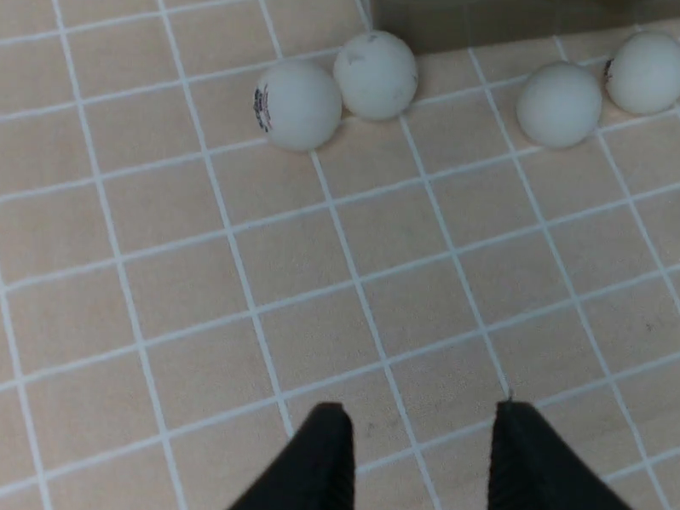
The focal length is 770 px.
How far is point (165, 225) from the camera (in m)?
0.343
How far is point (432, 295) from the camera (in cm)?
35.1
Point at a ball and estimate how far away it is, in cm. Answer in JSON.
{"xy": [297, 96], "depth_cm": 33.4}
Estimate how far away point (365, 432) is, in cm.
32.6
